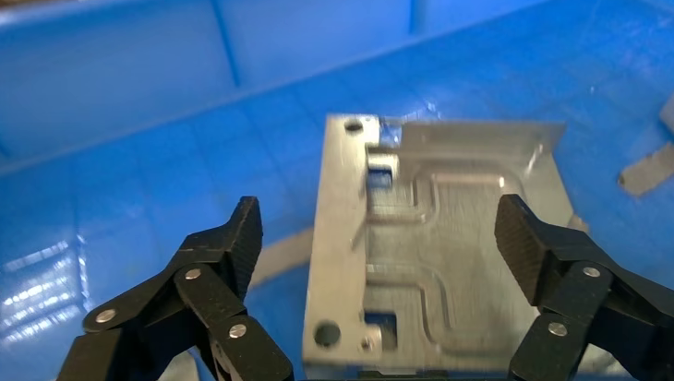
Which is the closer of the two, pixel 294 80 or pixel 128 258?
pixel 128 258

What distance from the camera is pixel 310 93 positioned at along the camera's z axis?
0.33 metres

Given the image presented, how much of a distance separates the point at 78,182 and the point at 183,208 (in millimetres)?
85

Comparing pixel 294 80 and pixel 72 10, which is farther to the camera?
pixel 294 80

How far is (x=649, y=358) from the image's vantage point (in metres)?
0.10

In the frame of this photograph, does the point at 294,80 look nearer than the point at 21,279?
No

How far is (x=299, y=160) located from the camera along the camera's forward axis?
0.28 meters

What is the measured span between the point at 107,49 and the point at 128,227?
0.12m

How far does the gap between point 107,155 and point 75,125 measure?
28 millimetres

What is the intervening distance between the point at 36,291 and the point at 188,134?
137mm

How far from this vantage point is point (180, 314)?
4.13 inches

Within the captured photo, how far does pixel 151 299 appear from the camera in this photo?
0.341 ft

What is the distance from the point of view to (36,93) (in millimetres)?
262

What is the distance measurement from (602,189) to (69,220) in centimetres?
34.0

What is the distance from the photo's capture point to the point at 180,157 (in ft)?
0.95

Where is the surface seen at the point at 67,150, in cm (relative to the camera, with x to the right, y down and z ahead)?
(-19.8, -2.9, 30.0)

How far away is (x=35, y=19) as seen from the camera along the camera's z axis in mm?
233

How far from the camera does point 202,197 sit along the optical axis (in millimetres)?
265

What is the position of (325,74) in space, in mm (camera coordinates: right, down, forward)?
(-10, -99, 340)

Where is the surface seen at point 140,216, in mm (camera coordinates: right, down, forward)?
(-125, 16, 259)

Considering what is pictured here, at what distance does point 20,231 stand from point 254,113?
0.17 m
